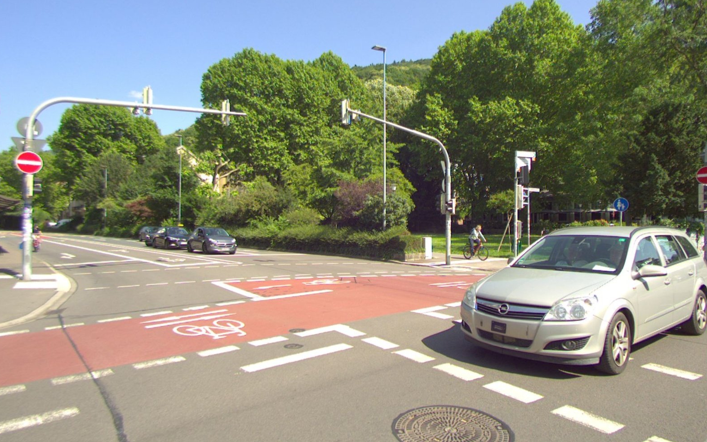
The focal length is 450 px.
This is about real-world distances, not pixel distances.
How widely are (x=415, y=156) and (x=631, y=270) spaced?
71.2 m

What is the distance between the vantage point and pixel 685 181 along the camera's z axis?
20.5 m

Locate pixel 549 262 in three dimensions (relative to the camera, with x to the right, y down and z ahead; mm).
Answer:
(2492, 503, 5611)

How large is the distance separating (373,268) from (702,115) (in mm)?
17474

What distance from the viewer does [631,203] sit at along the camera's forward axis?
64.2 feet

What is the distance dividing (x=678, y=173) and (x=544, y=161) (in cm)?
4167

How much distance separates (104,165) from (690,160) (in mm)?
75568

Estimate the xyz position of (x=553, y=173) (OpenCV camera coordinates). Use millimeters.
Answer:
(27160, -6166, 59738)

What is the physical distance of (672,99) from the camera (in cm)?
2087

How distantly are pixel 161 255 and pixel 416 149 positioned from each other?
182ft

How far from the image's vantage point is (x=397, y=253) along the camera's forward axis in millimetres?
21361

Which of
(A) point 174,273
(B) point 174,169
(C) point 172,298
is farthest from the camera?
(B) point 174,169

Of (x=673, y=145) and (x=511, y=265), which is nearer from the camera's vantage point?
(x=511, y=265)

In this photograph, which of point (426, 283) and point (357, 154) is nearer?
point (426, 283)

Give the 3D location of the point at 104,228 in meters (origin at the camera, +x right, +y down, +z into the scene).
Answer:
(-36.66, 1.08, 66.66)

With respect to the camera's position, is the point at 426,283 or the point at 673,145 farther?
the point at 673,145

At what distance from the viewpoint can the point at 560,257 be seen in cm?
624

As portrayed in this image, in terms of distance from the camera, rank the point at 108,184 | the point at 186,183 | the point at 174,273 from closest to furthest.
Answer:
the point at 174,273, the point at 186,183, the point at 108,184

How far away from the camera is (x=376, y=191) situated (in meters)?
25.6

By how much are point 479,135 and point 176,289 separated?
183ft

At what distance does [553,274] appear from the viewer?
4.97m

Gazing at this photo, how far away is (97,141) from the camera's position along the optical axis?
8025 cm

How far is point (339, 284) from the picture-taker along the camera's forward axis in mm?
11288
